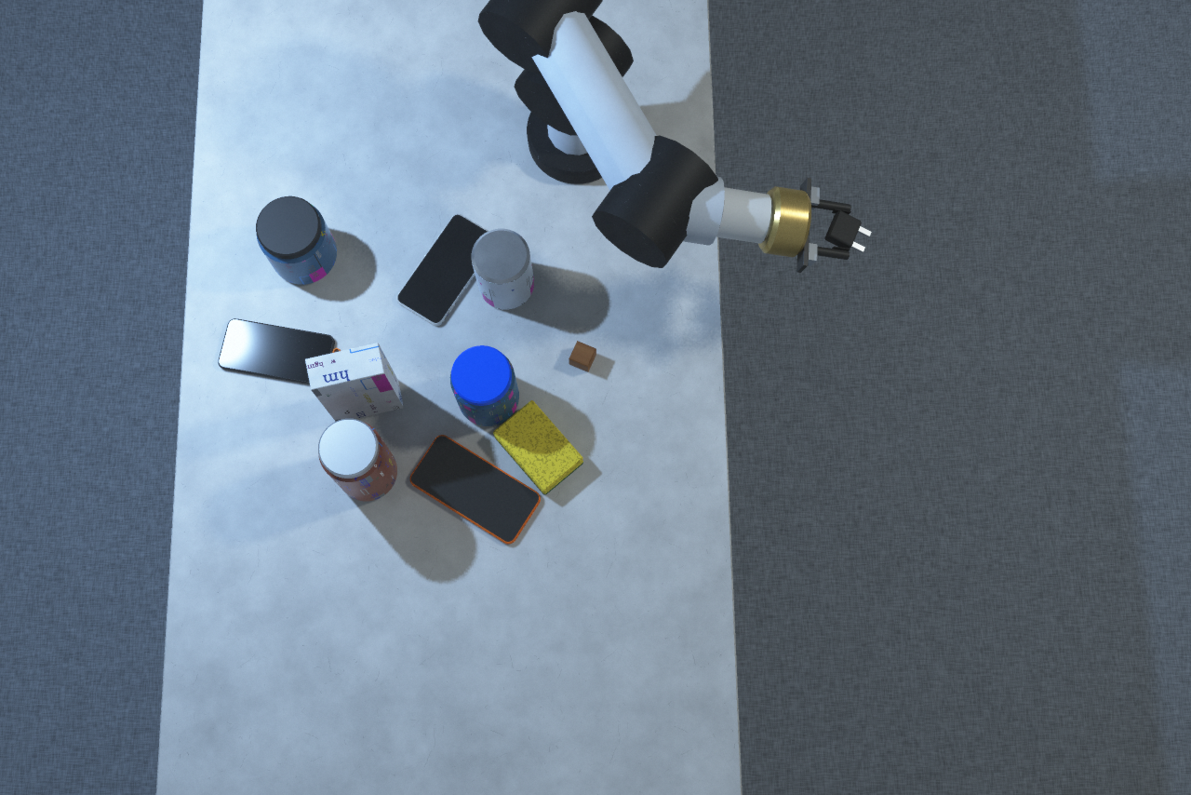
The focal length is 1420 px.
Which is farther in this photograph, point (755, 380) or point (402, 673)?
point (755, 380)

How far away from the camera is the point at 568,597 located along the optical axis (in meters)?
1.779

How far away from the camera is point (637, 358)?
185.8 centimetres

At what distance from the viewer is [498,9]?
63.03 inches

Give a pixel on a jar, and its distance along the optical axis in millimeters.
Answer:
(485,385), 1734 millimeters

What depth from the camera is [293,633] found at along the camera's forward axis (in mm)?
1771

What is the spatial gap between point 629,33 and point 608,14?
1.64 inches

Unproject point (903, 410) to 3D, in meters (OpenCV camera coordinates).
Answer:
(0.553, 0.023, 2.544)

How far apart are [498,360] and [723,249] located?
3.215 ft

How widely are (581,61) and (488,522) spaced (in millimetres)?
583

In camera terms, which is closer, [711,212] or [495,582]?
[711,212]

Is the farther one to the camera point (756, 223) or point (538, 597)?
point (538, 597)

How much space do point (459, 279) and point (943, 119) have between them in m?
1.224

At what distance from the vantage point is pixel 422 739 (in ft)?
5.698

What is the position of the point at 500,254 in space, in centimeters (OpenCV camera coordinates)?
(-12.0, -17.9, 178.1)

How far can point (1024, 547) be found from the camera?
8.130ft

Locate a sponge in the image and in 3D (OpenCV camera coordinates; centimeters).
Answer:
(538, 447), at (-7.3, 6.3, 180.1)

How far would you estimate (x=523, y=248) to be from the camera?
1782mm

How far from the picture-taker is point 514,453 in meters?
1.799
